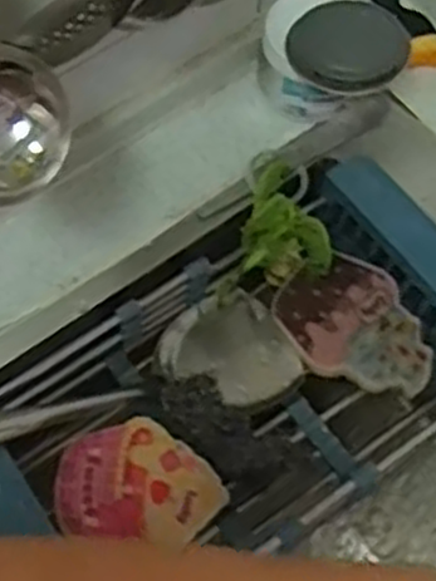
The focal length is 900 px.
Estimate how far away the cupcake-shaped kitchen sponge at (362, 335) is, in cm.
67.7
